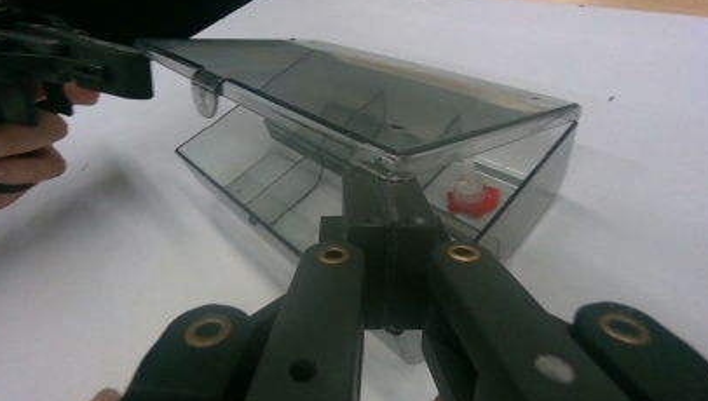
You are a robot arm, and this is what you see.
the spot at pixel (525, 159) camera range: 20 cm
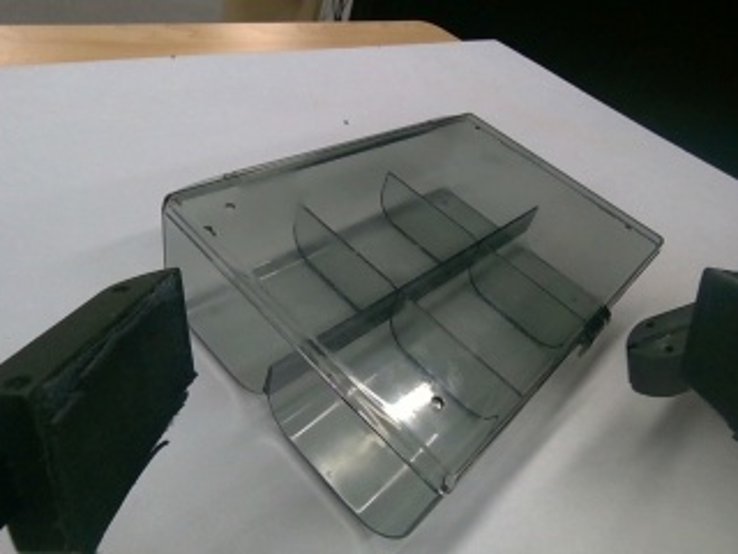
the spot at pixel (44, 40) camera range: 35 cm
